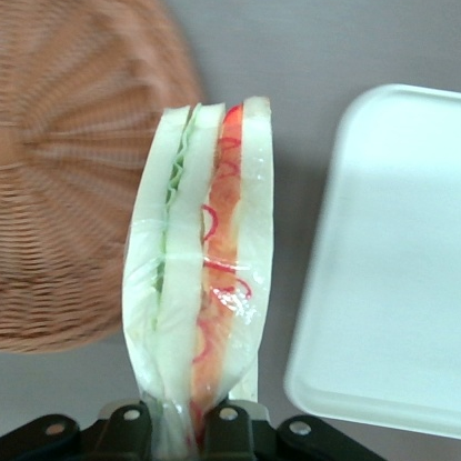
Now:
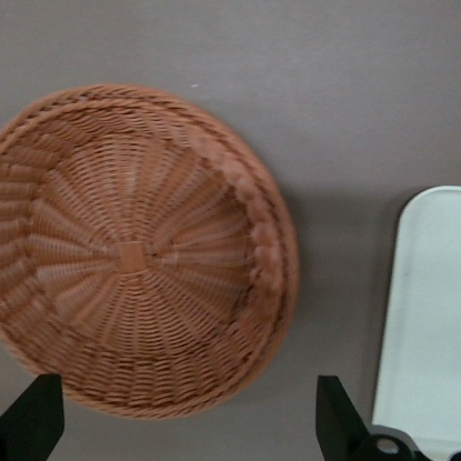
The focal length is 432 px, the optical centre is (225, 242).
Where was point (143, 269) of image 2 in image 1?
[17, 162]
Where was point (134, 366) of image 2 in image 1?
[8, 287]
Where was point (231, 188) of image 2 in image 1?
[133, 61]
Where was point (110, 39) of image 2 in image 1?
out of view
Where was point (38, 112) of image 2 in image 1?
out of view
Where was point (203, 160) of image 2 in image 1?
[100, 18]
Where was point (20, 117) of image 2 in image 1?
out of view
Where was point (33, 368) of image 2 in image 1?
out of view
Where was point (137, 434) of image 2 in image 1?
[16, 371]
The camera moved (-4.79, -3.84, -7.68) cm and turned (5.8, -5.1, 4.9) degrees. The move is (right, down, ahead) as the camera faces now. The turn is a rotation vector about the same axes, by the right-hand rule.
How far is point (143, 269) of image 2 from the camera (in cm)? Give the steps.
In image 1: (17, 162)
Lens distortion: small
Corrected for the turn = (17, 162) rotated by (-5.8, 5.1, -4.9) degrees = (61, 224)
Parallax in x = 61 - 143 = -82 px
Pixels from centre = 61 - 225 = -164 px
Depth = (focal length × move right - pixels from centre × move ahead) / parallax = (432 × (-4.79) - (-164) × (-7.68)) / (-82) = (-2069.28 - 1259.52) / (-82) = -3328.8 / (-82) = 40.6 cm
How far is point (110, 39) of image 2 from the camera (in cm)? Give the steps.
In image 1: out of view, so can't triangulate
Depth by eye ≈ 36.4 cm
